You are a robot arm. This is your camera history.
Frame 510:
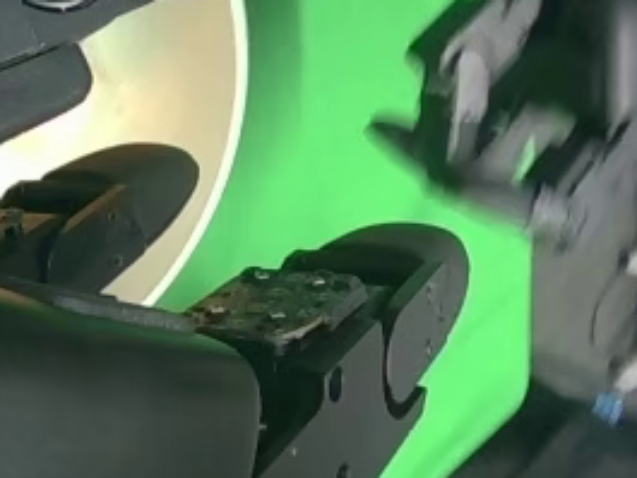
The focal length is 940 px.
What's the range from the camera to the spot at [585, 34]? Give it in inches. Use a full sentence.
Along the camera's viewing axis, the spot at [585, 34] is 14.3 inches out.
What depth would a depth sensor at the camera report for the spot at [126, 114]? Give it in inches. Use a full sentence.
The z-distance from the camera to the spot at [126, 114] is 14.9 inches.
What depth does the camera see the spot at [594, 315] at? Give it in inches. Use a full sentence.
Looking through the camera, the spot at [594, 315] is about 109.0 inches away.
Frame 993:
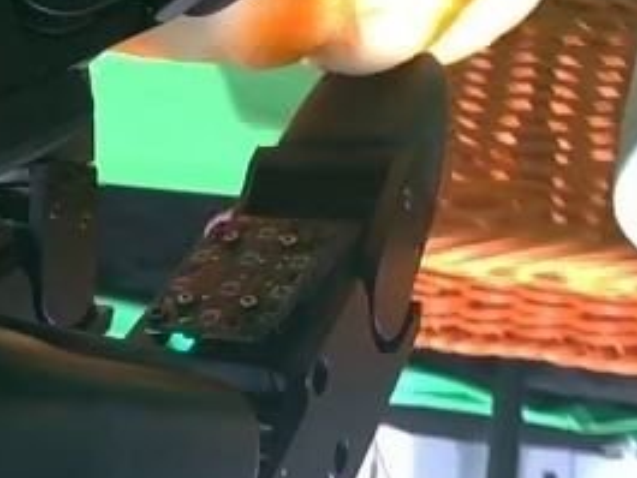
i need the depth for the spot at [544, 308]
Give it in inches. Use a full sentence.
Judging by eye, the spot at [544, 308] is 15.0 inches from the camera.
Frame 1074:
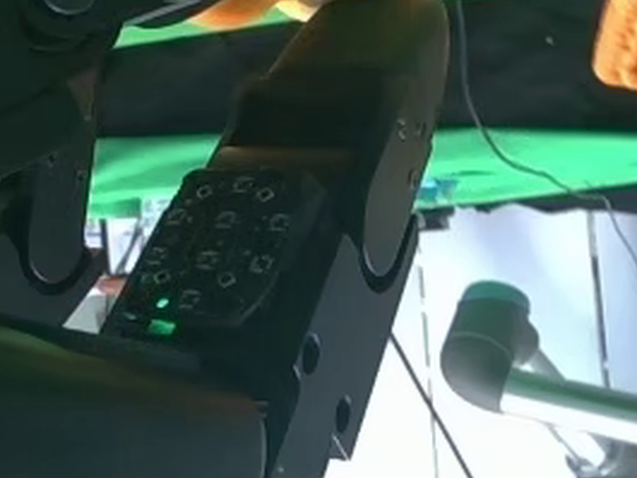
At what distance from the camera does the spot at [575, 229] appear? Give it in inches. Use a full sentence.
The camera sees the spot at [575, 229] at a depth of 72.5 inches.
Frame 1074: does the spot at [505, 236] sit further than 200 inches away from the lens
no
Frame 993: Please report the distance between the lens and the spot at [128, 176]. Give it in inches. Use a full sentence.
The z-distance from the camera to the spot at [128, 176] is 20.3 inches.
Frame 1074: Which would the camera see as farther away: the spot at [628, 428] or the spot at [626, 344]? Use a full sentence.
Between the spot at [628, 428] and the spot at [626, 344], the greater distance from the camera belongs to the spot at [626, 344].
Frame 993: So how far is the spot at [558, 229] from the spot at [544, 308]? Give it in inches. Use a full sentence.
distance from the spot at [558, 229] to the spot at [544, 308] is roughly 7.1 inches
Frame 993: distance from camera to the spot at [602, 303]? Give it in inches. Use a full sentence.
Along the camera's viewing axis, the spot at [602, 303] is 15.0 inches out.
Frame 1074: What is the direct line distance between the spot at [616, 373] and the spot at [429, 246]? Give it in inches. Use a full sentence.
Measured point to point, the spot at [616, 373] and the spot at [429, 246] are 16.8 inches apart.
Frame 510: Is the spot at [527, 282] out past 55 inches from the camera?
no
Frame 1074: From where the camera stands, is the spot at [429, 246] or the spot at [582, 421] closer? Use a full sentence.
Of the spot at [429, 246] and the spot at [582, 421], the camera is closer to the spot at [582, 421].
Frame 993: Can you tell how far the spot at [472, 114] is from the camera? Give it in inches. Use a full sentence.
Relative to the camera, the spot at [472, 114] sits at a depth of 9.2 inches.
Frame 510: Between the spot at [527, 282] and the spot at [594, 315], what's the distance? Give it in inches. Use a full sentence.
A straight line from the spot at [527, 282] to the spot at [594, 315] would be 82.2 inches long.
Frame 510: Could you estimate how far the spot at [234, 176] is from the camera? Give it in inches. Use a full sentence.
Relative to the camera, the spot at [234, 176] sits at a depth of 19.4 inches.
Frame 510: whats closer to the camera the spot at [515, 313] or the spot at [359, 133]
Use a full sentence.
In the comparison between the spot at [515, 313] and the spot at [359, 133], the closer to the camera is the spot at [359, 133].
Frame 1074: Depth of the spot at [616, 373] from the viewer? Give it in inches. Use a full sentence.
Looking through the camera, the spot at [616, 373] is about 71.8 inches away.
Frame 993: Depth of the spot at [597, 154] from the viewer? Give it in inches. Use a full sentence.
The distance between the lens and the spot at [597, 154] is 8.6 inches.
